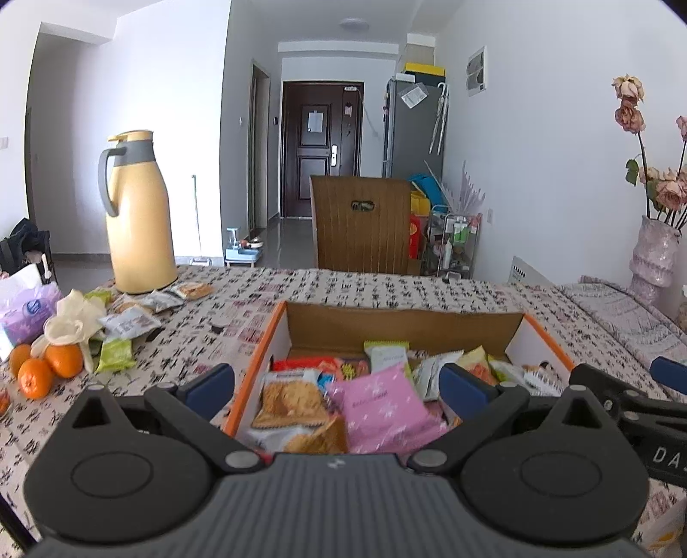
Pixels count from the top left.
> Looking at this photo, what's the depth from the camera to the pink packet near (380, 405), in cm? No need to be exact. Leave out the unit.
24
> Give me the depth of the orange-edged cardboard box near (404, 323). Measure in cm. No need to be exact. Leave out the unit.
39
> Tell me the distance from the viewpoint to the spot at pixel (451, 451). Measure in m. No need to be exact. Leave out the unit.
0.06
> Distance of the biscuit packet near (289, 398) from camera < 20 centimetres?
no
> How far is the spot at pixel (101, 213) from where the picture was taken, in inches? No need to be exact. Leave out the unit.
102
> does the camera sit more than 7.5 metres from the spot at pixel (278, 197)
no
